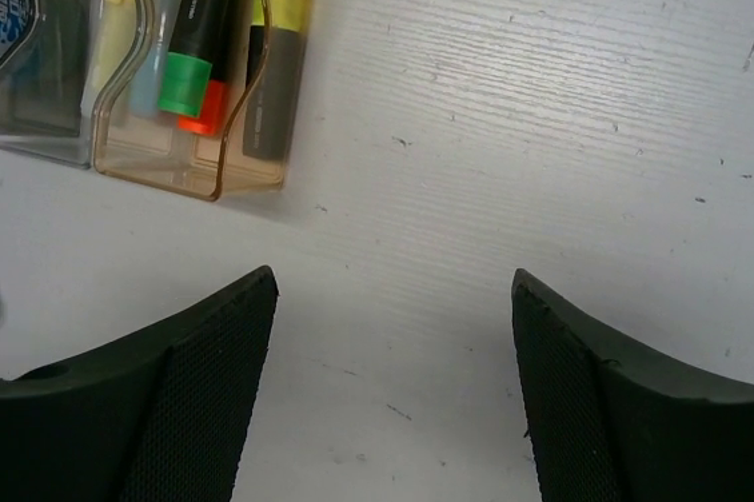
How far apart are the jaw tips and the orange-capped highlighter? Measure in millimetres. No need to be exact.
211
